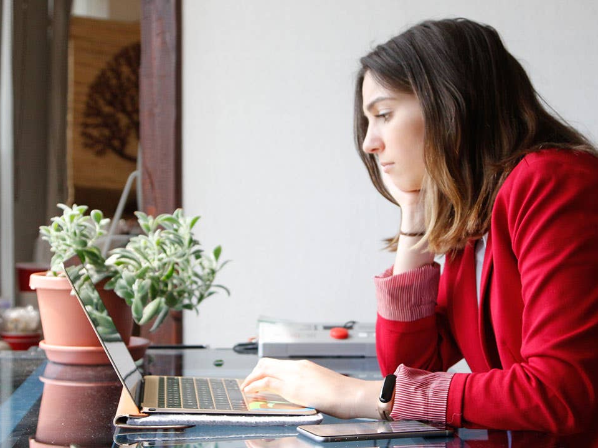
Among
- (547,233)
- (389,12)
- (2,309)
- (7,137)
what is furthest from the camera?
(7,137)

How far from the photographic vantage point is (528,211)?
0.86 metres

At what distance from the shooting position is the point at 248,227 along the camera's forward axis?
2141mm

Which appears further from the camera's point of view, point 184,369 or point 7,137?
point 7,137

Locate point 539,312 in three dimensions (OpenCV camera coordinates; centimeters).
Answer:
(27, 10, 81)

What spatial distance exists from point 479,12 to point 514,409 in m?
1.46

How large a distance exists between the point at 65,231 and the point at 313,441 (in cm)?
67

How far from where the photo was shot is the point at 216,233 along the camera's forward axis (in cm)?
215

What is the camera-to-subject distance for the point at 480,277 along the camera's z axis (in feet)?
3.53

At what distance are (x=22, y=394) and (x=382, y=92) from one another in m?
0.67

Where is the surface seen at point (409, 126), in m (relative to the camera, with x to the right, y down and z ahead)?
(0.16, -0.15, 1.09)

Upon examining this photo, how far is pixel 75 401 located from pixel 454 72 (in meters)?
0.68

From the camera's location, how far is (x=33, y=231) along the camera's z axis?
4.02 m

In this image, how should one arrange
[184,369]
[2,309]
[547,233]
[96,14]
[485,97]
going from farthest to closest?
[96,14], [2,309], [184,369], [485,97], [547,233]

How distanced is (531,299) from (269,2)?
153cm

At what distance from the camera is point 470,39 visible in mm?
1039

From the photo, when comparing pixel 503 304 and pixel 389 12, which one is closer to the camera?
pixel 503 304

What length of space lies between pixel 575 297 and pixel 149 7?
5.76ft

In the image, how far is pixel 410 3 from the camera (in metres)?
2.04

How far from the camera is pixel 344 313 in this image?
82.9 inches

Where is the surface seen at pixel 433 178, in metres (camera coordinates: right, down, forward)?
(0.19, -0.07, 1.05)

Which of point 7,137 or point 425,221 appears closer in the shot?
point 425,221

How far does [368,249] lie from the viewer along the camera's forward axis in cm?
208
